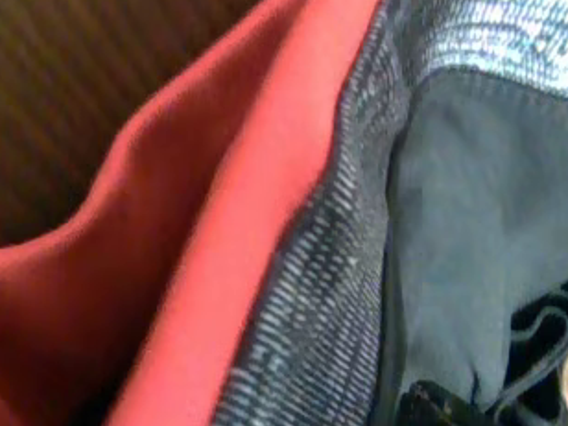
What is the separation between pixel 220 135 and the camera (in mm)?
92

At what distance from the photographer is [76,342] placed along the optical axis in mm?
87

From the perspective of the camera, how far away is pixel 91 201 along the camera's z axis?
0.273 feet

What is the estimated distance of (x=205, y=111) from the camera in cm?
8.9

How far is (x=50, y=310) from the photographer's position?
3.25 inches

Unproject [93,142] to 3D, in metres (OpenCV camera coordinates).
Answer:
(-0.028, -0.010, 0.085)

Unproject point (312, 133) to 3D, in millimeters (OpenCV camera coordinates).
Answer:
(3, -11, 82)

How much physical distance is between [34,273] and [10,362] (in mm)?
14

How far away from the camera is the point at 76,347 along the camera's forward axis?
0.087m

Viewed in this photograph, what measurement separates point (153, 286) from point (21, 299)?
21 millimetres

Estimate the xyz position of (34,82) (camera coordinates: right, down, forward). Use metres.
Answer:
(-0.032, -0.017, 0.073)

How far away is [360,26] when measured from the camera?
8.9cm

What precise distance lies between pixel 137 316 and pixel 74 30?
4.4 cm

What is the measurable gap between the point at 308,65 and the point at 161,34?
22 mm

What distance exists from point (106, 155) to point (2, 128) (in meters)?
0.017

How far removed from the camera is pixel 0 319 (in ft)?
0.258

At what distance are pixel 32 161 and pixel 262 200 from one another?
0.032 meters

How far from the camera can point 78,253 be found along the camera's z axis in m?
0.082
